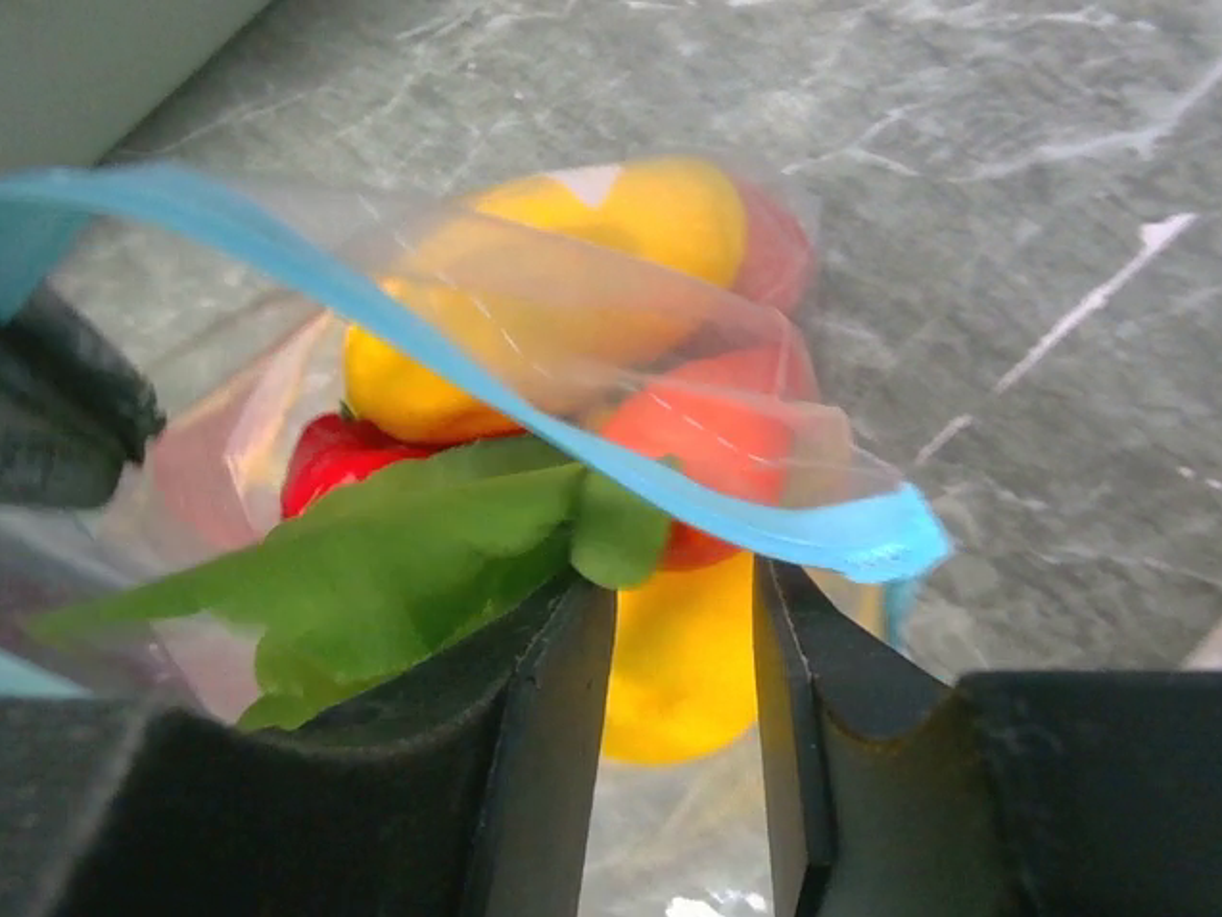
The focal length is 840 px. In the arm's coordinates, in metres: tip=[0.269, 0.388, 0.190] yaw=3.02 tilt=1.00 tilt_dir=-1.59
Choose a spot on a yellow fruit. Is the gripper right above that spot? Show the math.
Yellow fruit: pixel (658, 643)
Spot straight below the gripper: (684, 561)
Error right in the picture ~ -0.016 m
Error up in the picture ~ -0.019 m
Picture right, in the arm's axes = (cos(yaw), sin(yaw)) = (cos(3.02), sin(3.02)) = (-0.993, 0.121)
Picture up, in the arm's axes = (-sin(yaw), cos(yaw)) = (-0.121, -0.993)
Move = error right * picture right + error up * picture up = -0.016 * (-0.993, 0.121) + (-0.019) * (-0.121, -0.993) = (0.018, 0.017) m
New position = tip + move = (0.269, 0.388) + (0.018, 0.017) = (0.287, 0.405) m
Distance to move = sqrt(0.018**2 + 0.017**2) = 0.025 m
Lined up (within 0.02 m)? 0.025 >= 0.02, so no
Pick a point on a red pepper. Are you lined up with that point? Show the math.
Red pepper: pixel (344, 449)
Spot straight below the gripper: (684, 561)
Error right in the picture ~ -0.087 m
Error up in the picture ~ 0.026 m
Picture right, in the arm's axes = (cos(yaw), sin(yaw)) = (cos(3.02), sin(3.02)) = (-0.993, 0.121)
Picture up, in the arm's axes = (-sin(yaw), cos(yaw)) = (-0.121, -0.993)
Move = error right * picture right + error up * picture up = -0.087 * (-0.993, 0.121) + 0.026 * (-0.121, -0.993) = (0.083, -0.036) m
New position = tip + move = (0.269, 0.388) + (0.083, -0.036) = (0.352, 0.352) m
Distance to move = sqrt(0.083**2 + (-0.036)**2) = 0.090 m
Lined up (within 0.02 m)? 0.090 >= 0.02, so no
